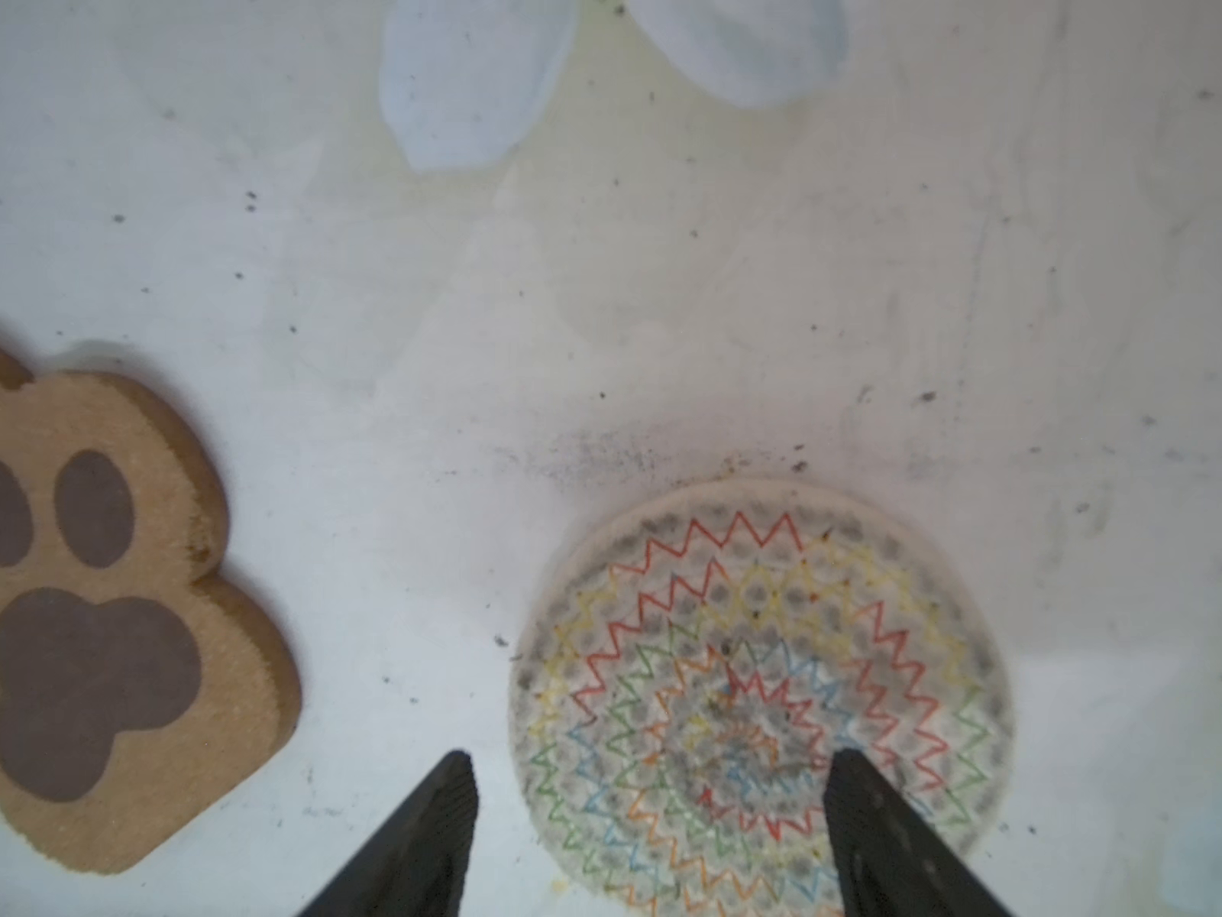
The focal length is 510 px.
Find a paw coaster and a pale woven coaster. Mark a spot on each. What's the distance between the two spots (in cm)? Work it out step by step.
Paw coaster: pixel (92, 620), depth ≈ 12.0 cm
Pale woven coaster: pixel (764, 634), depth ≈ 10.5 cm
Offset across the image ≈ 15.5 cm
Depth offset = 12.0 - 10.5 = 1.5 cm
Distance = sqrt(offset across the image^2 + depth offset^2) = sqrt(15.5^2 + 1.5^2) = 15.6 cm
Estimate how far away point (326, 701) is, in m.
0.124
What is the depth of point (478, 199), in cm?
10.2
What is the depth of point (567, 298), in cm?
10.3
